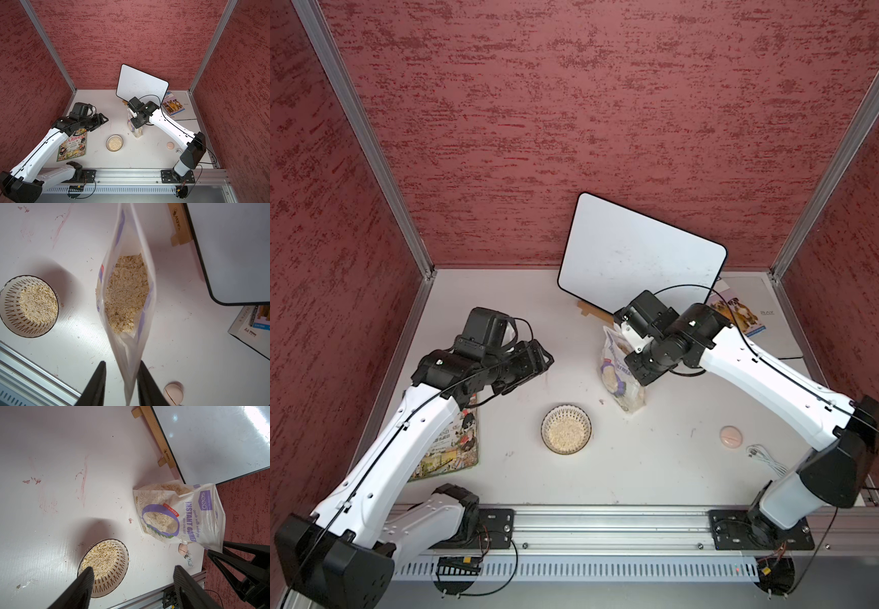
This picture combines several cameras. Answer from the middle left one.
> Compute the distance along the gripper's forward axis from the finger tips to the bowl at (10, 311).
0.136 meters.
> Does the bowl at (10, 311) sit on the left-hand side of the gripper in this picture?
Yes.
